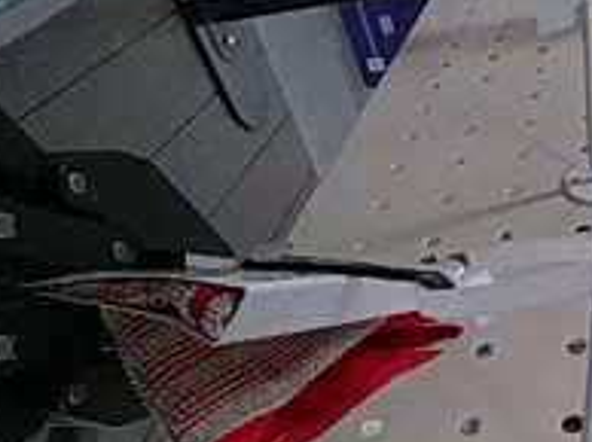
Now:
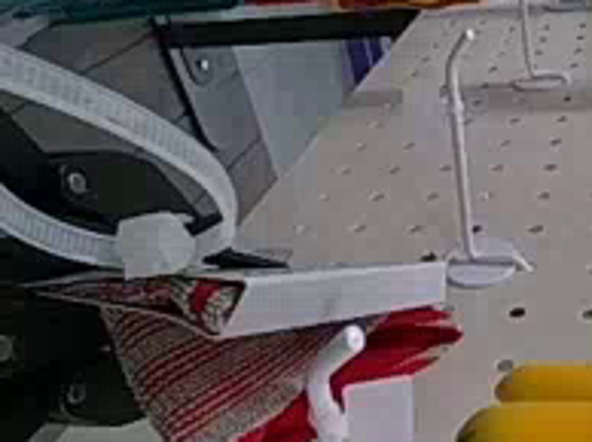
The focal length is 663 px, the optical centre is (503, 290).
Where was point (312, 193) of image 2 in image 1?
[396, 135]
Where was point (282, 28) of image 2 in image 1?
out of view
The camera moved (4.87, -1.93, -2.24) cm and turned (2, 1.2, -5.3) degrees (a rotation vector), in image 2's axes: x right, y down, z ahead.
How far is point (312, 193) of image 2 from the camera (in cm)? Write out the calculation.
Match in image 1: (396, 135)
Lens distortion: small
Corrected for the turn = (396, 135) rotated by (-2, -1.2, 5.3) degrees = (396, 149)
Shift in x = 396 − 312 = 84 px
Pixels from centre = 396 − 503 = -107 px
Depth = (focal length × move right − pixels from centre × move ahead) / shift = (663 × 4.87 − (-107) × (-2.24)) / 84 = (3228.81 − 239.68) / 84 = 2989.13 / 84 = 35.6 cm
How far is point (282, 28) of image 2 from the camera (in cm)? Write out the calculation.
Match in image 1: out of view, so can't triangulate
Estimated depth ≈ 67.0 cm
